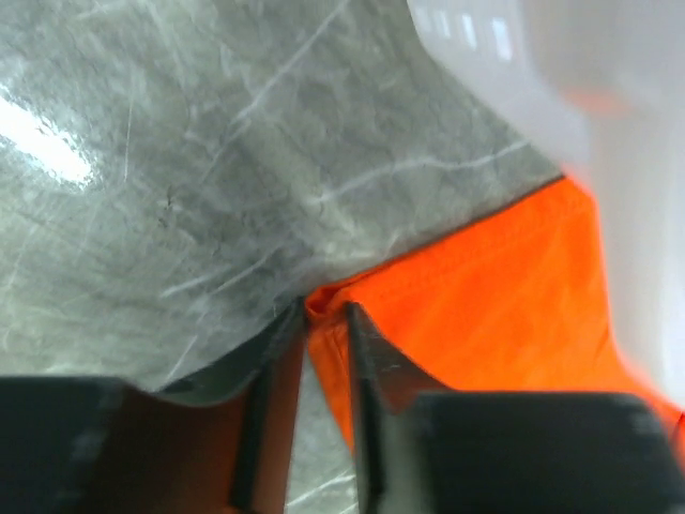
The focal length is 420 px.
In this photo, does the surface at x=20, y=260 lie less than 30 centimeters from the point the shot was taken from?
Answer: Yes.
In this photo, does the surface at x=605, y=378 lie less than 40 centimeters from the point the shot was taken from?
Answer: Yes.
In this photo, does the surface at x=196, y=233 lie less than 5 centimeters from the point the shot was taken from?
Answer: No.
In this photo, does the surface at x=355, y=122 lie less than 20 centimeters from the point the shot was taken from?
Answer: Yes.
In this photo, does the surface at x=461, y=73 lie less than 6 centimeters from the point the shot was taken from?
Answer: No.
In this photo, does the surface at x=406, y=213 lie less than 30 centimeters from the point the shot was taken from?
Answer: Yes.
